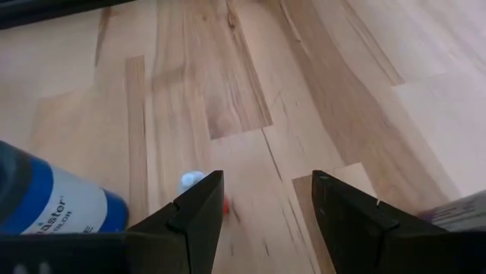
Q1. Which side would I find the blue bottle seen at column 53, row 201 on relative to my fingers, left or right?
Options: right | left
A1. left

